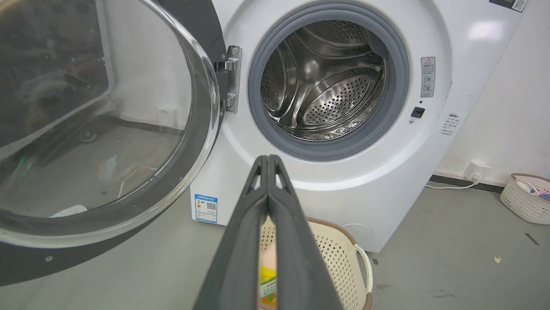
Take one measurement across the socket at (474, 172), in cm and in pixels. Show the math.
Actual span ≈ 11.2 cm
Opposite edges: (469, 179), (483, 162)
Apparent span = √((483 − 469)² + (179 − 162)²) = 22 px
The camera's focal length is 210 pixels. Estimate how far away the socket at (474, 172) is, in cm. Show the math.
Distance = focal length × actual span / apparent span = 210 × 11.2 / 22 = 106.9 cm
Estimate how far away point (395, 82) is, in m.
0.422
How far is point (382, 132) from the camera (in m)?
0.480
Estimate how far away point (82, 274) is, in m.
0.507
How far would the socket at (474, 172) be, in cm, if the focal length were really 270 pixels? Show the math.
Distance = focal length × actual span / apparent span = 270 × 11.2 / 22 = 137.5 cm
